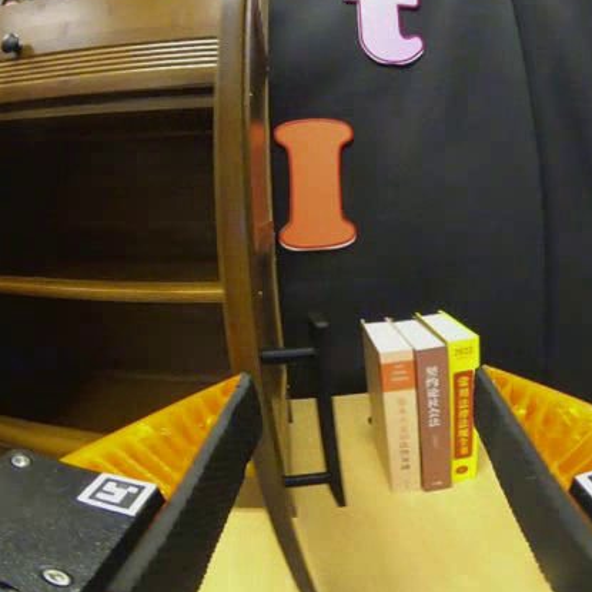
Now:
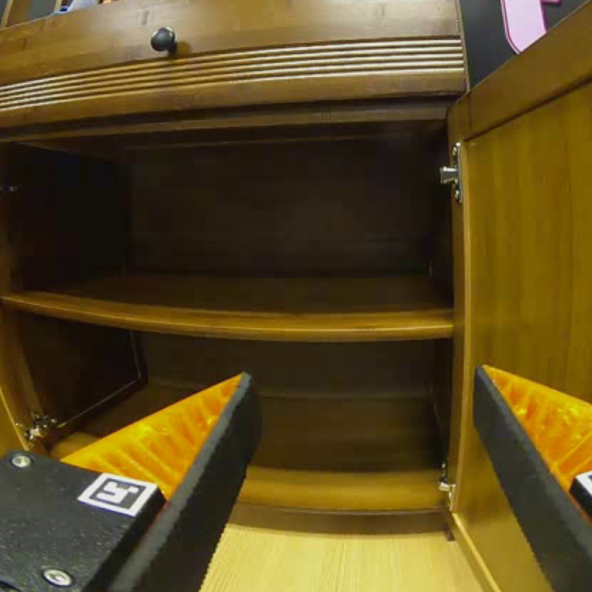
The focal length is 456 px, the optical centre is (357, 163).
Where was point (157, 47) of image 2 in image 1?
[6, 50]
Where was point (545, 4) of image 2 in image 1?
[402, 9]
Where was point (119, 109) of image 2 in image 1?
out of view
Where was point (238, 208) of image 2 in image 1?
[96, 199]
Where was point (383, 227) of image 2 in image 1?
hidden
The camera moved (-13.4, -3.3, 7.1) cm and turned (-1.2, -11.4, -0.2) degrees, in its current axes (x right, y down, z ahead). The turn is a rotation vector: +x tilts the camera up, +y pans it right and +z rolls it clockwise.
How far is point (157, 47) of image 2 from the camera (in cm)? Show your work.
Match in image 1: (6, 50)
Lens distortion: too large to triangulate
Depth by eye: about 41.2 cm
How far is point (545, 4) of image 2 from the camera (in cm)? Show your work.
Match in image 1: (402, 9)
Lens distortion: too large to triangulate
Depth by eye: about 101.6 cm
